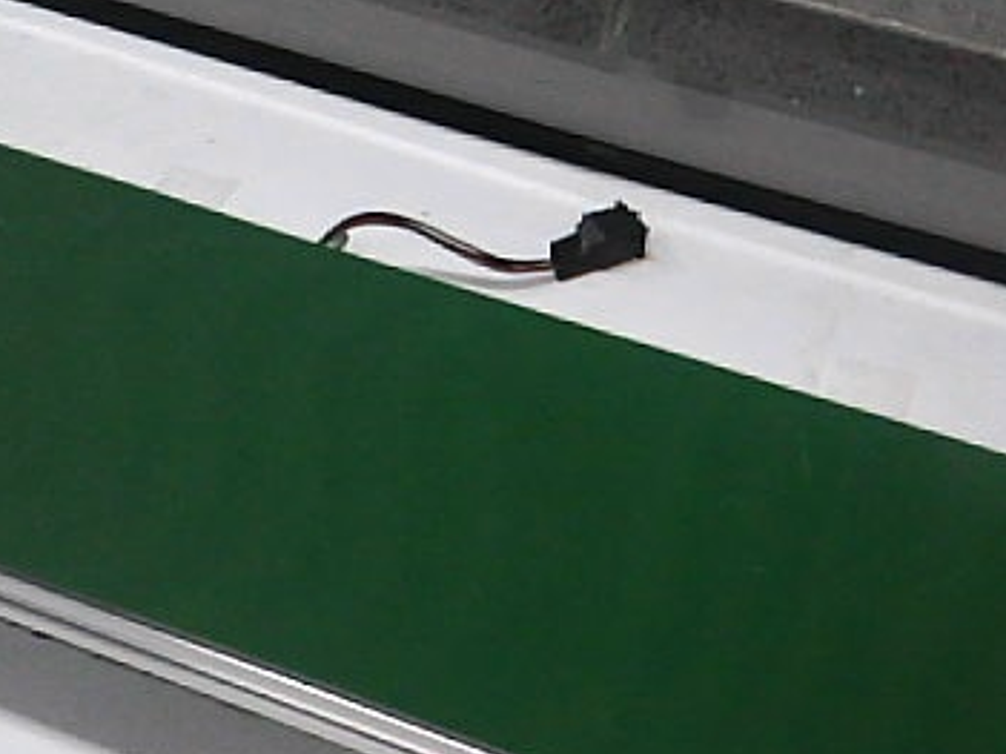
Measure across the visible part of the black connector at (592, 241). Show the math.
Actual size: about 3.9 cm
Opposite edges: (551, 254), (645, 226)
Apparent size = sqrt((645 - 551)^2 + (254 - 226)^2) = 98 px
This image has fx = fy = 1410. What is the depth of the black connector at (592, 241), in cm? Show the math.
Depth = focal length * actual size / apparent size = 1410 * 3.9 / 98 = 56.1 cm
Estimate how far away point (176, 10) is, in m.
0.625
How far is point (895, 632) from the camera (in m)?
0.356
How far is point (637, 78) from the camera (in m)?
0.563
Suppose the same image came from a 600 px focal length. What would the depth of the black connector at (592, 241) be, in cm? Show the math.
Depth = focal length * actual size / apparent size = 600 * 3.9 / 98 = 23.9 cm
